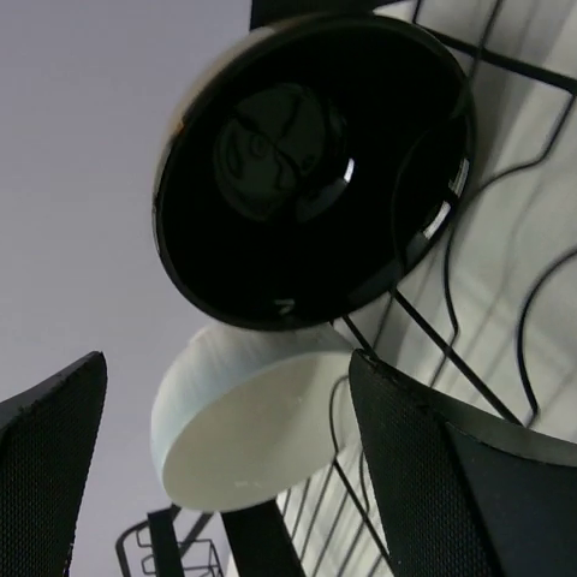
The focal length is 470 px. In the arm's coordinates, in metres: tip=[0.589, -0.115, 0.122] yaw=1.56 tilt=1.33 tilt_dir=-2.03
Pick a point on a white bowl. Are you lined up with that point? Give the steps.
White bowl: pixel (248, 421)
Going straight down, the gripper lands at: (473, 316)
Error right in the image ≈ -0.060 m
Error up in the image ≈ -0.082 m
Image right, in the arm's axes = (cos(yaw), sin(yaw)) = (cos(1.56), sin(1.56)) = (0.011, 1.000)
Image up, in the arm's axes = (-sin(yaw), cos(yaw)) = (-1.000, 0.011)
Move = error right × image right + error up × image up = -0.060 × (0.011, 1.000) + (-0.082) × (-1.000, 0.011) = (0.081, -0.061) m
Goal = tip + move = (0.589, -0.115) + (0.081, -0.061) = (0.670, -0.176) m
Distance to move = √(0.081² + (-0.061)²) = 0.101 m
Lined up (within 0.02 m)? 0.101 ≥ 0.02, so no
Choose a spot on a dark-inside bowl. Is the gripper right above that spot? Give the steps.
Dark-inside bowl: pixel (314, 168)
Going straight down, the gripper lands at: (473, 316)
Error right in the image ≈ -0.062 m
Error up in the image ≈ 0.043 m
Image right, in the arm's axes = (cos(yaw), sin(yaw)) = (cos(1.56), sin(1.56)) = (0.011, 1.000)
Image up, in the arm's axes = (-sin(yaw), cos(yaw)) = (-1.000, 0.011)
Move = error right × image right + error up × image up = -0.062 × (0.011, 1.000) + 0.043 × (-1.000, 0.011) = (-0.044, -0.062) m
Goal = tip + move = (0.589, -0.115) + (-0.044, -0.062) = (0.545, -0.177) m
Distance to move = √((-0.044)² + (-0.062)²) = 0.076 m
Lined up (within 0.02 m)? 0.076 ≥ 0.02, so no
